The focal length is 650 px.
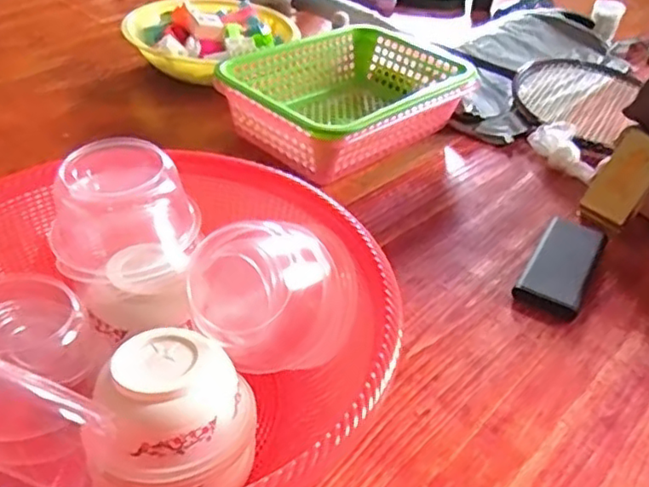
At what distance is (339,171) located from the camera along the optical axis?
2.516 ft

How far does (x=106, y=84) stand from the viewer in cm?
94.1

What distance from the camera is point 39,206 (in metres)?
0.619

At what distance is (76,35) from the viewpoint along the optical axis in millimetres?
1081

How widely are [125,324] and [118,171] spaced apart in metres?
0.128

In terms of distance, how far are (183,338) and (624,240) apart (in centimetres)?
52.4

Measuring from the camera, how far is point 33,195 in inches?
23.87

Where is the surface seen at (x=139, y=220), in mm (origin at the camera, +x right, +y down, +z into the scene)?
(-147, -18, 518)

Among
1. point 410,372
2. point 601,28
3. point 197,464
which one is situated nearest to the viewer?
point 197,464

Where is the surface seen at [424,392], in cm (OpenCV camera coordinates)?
(8.3, 12.5, 54.4)

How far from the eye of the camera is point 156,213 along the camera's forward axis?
1.701ft

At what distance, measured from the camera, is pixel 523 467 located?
0.493m

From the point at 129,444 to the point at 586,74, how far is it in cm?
96.6

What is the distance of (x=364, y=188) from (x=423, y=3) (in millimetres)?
713

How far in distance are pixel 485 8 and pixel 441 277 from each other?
88.2 cm

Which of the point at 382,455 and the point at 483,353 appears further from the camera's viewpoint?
the point at 483,353

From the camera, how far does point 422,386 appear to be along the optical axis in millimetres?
549

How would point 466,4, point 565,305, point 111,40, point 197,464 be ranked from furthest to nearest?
point 466,4, point 111,40, point 565,305, point 197,464

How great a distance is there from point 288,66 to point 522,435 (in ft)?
1.883

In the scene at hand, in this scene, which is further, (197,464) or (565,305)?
(565,305)

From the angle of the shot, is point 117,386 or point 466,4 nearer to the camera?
point 117,386

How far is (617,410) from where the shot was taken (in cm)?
54.4

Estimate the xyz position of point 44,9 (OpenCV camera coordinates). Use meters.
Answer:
(-0.490, -0.410, 1.142)
